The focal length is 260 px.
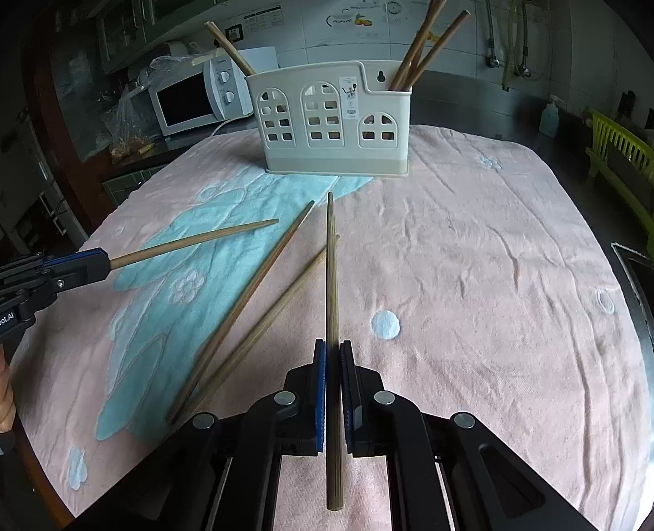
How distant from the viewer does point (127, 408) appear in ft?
0.434

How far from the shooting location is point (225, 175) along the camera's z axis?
367mm

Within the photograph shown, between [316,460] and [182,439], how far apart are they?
0.086 m

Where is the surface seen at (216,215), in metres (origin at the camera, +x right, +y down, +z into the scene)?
(-0.128, -0.059, 0.283)

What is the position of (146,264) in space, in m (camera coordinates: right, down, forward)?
(-0.201, -0.004, 0.241)

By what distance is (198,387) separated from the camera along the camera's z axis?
145 mm

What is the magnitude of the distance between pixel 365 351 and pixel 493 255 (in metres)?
0.142

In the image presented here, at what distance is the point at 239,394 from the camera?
0.141m

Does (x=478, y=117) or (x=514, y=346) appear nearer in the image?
(x=514, y=346)

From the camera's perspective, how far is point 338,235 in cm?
23.0

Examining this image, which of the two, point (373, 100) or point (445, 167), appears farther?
point (445, 167)

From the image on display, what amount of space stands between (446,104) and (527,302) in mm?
962

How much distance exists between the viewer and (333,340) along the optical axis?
0.124 meters

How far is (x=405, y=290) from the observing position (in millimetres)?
182

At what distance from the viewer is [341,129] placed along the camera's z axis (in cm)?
27.2

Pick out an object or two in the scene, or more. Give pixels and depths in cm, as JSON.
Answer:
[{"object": "holder", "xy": [334, 121], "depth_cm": 26.6}]

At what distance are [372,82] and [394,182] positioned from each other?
13.7 centimetres

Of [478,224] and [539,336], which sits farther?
[478,224]
